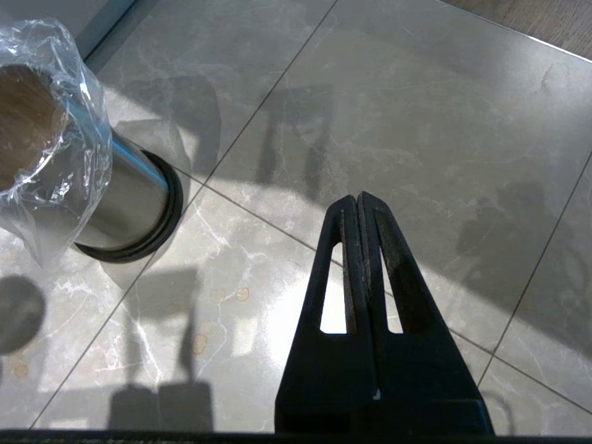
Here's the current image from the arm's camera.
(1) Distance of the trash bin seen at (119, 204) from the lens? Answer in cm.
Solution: approximately 64.0cm
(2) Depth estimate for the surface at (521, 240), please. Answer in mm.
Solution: approximately 645mm
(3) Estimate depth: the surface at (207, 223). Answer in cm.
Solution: approximately 75.1cm
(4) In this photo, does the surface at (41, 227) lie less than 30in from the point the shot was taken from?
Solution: yes
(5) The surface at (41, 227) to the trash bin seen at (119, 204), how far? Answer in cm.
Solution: approximately 13.3cm
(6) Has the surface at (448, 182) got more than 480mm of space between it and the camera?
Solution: yes
